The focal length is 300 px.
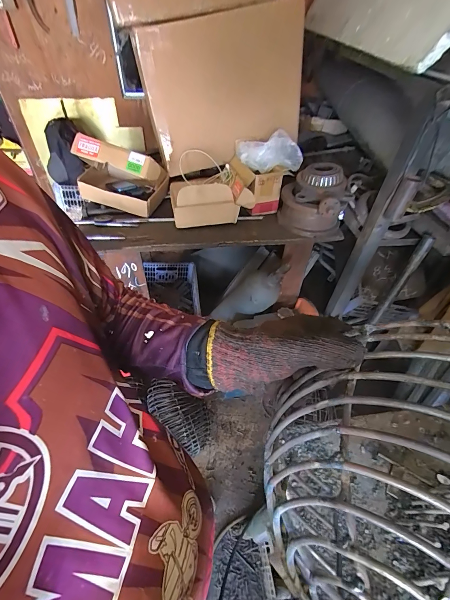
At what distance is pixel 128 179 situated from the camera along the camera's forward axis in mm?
1196

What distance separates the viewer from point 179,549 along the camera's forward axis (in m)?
0.237

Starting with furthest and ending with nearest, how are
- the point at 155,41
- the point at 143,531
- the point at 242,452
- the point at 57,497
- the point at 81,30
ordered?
1. the point at 81,30
2. the point at 242,452
3. the point at 155,41
4. the point at 143,531
5. the point at 57,497

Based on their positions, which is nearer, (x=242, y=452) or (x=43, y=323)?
(x=43, y=323)

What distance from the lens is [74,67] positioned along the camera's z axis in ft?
4.930

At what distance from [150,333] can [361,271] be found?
3.236 feet

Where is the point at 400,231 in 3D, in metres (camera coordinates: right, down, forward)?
(0.583, -0.213, 1.047)

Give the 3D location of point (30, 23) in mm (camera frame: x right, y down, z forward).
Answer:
(-813, -1125, 1350)

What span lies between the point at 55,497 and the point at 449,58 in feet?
3.671

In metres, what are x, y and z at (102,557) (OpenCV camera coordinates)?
(-0.091, 0.191, 0.194)

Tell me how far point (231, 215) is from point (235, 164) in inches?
10.78

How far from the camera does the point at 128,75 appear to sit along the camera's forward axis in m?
1.562

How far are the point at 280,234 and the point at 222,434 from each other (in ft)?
2.920

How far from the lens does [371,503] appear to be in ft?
1.246

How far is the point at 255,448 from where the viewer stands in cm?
124.3

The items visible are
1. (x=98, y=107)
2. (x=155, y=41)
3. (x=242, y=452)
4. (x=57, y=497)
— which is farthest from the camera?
(x=98, y=107)

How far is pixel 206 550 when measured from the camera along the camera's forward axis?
280mm

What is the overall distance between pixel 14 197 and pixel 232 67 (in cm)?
115.0

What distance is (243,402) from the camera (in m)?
1.404

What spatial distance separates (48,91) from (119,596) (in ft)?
6.414

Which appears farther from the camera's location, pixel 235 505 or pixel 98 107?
pixel 98 107

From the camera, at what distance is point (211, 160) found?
1167 mm

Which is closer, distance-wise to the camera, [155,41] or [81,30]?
[155,41]
